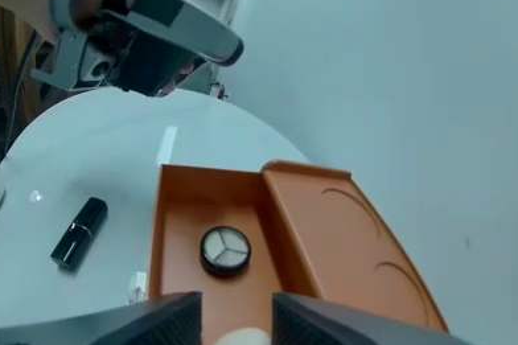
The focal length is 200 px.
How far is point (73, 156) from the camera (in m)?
0.236
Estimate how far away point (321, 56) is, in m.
0.453
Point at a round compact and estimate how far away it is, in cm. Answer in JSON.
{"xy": [226, 250], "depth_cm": 18.4}
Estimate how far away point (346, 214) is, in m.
0.204
